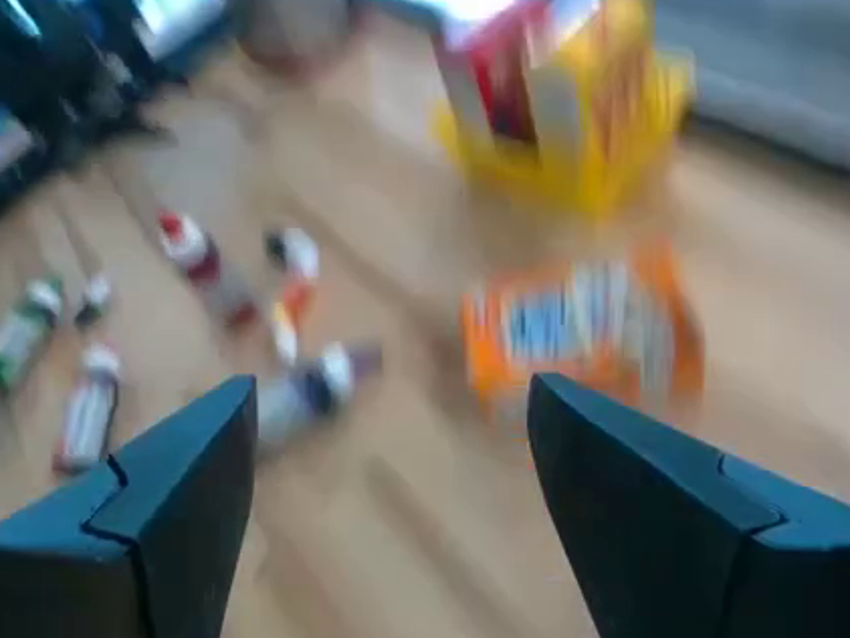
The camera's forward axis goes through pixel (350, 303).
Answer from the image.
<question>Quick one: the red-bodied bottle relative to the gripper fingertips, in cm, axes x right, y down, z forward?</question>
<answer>-11.6, -5.1, 34.3</answer>
